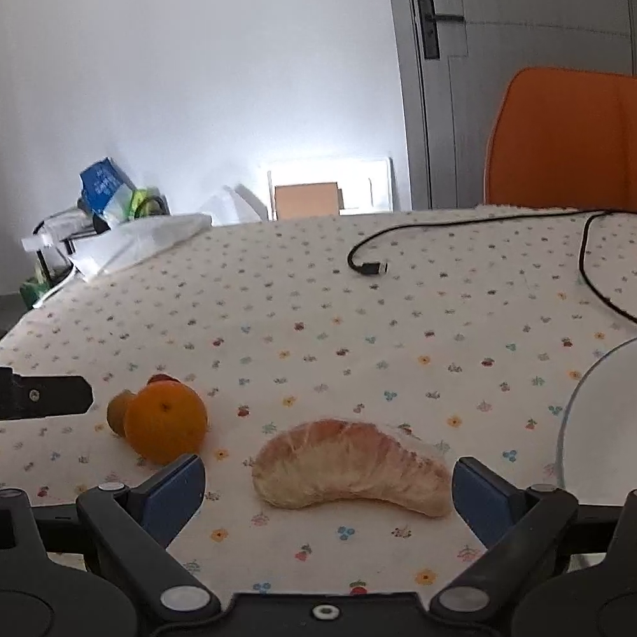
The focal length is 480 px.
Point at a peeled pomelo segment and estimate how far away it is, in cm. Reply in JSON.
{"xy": [351, 466], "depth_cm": 20.0}
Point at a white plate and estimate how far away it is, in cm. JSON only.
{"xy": [631, 368], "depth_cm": 19.2}
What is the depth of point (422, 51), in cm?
136.8
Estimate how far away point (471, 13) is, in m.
1.252
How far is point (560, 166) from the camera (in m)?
0.592
